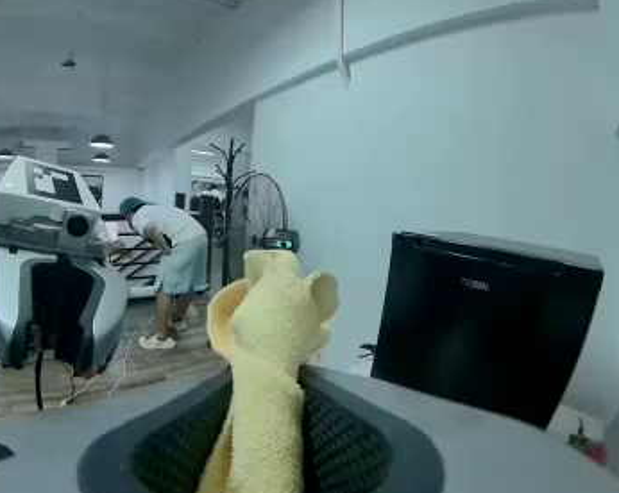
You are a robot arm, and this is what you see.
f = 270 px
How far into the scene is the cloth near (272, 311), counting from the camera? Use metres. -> approx. 0.100 m
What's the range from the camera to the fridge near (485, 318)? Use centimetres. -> approx. 46.8 cm
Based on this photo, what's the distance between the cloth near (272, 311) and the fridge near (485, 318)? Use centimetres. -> approx. 51.7 cm
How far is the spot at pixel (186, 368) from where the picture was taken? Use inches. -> approx. 71.6 in
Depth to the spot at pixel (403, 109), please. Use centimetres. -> approx. 126.0 cm
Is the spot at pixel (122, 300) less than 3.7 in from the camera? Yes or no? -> no
